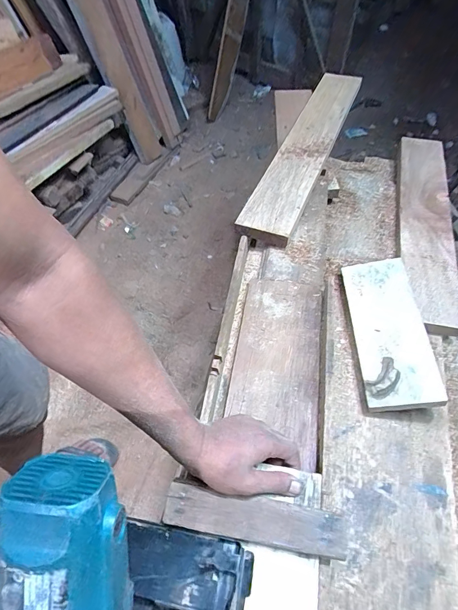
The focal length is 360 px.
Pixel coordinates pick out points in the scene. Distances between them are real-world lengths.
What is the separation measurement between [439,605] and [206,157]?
1.972 metres

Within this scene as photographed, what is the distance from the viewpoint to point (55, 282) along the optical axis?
296 millimetres

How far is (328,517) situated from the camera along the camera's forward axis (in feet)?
1.258

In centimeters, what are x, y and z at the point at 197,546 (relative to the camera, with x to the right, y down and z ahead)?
(-3.4, 25.7, 38.4)

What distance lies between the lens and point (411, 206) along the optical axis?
32.88 inches

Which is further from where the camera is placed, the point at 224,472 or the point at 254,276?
the point at 254,276

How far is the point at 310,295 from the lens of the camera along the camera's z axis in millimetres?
616

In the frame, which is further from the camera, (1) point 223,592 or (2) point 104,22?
(2) point 104,22

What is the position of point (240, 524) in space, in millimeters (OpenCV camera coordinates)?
(12, 232, 382)

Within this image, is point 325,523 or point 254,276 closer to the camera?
point 325,523

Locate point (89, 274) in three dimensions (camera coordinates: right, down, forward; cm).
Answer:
(-12.1, -2.7, 31.3)

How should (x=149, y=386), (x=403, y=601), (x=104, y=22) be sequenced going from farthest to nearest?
(x=104, y=22) > (x=403, y=601) > (x=149, y=386)

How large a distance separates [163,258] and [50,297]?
4.306ft

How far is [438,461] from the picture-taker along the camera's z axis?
52.1 cm

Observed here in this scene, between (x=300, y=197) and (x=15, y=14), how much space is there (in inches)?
67.38

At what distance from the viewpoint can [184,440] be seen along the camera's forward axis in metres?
0.373

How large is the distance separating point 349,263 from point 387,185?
0.332 meters

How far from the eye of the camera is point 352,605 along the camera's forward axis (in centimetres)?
42.5

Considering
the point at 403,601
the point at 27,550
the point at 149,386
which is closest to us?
the point at 27,550

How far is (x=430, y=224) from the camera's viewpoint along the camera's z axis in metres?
0.779

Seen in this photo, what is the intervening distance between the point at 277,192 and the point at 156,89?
148.7 cm

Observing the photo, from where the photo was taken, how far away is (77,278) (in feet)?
1.007

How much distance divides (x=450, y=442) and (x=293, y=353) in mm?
272
